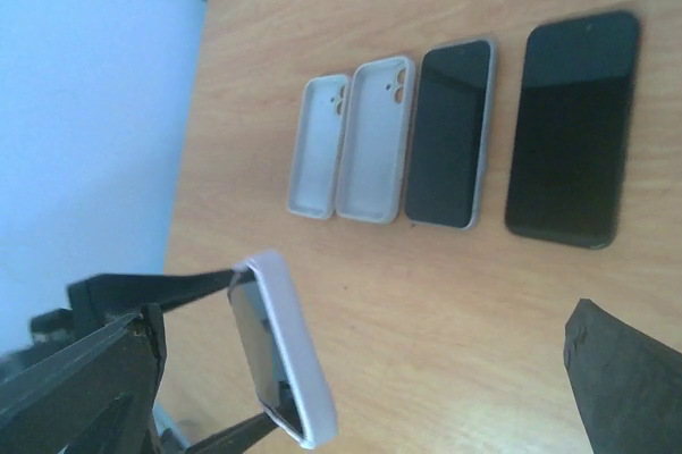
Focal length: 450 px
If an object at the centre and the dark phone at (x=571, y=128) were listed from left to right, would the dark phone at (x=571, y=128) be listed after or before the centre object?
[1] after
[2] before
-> 1
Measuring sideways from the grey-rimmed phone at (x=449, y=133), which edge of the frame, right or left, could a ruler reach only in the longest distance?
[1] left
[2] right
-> 1
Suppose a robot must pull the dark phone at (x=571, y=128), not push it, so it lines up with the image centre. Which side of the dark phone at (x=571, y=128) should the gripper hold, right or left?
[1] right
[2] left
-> 2
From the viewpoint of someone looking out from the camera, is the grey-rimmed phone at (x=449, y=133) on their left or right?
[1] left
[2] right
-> 2
